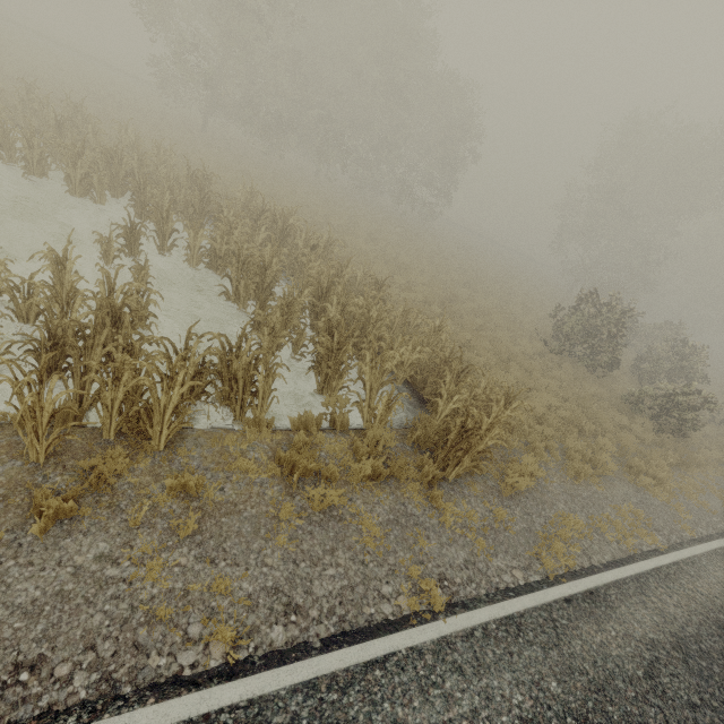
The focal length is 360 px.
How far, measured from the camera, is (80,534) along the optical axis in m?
3.99

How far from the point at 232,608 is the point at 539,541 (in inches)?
222

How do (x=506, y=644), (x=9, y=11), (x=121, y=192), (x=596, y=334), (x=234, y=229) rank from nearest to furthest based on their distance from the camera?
(x=506, y=644) < (x=234, y=229) < (x=121, y=192) < (x=596, y=334) < (x=9, y=11)

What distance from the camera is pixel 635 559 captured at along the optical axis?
7.45 meters

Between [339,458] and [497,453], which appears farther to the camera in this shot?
[497,453]

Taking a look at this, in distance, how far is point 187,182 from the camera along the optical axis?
43.4 feet

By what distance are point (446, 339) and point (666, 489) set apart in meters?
7.91

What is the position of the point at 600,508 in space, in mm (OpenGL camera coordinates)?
(5689, -3500, -8648)

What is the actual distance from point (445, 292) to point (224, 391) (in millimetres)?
13361

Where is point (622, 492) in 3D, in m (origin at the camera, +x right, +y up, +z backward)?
(7.01, -3.51, -9.73)

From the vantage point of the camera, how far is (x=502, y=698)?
4191 millimetres

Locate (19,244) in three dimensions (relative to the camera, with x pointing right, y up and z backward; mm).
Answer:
(-8523, 2916, -9016)

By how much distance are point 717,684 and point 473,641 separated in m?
4.36

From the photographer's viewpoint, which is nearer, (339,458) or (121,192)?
(339,458)

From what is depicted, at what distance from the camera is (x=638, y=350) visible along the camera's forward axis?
28.9m

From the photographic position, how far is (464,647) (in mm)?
4516

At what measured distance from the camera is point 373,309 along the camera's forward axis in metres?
9.63

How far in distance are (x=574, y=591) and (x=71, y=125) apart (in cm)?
2192

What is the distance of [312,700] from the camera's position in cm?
352

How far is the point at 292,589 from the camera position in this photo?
4.41m

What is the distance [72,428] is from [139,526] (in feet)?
6.34

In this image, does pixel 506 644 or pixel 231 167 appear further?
pixel 231 167

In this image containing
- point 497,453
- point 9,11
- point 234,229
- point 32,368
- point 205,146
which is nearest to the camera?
point 32,368
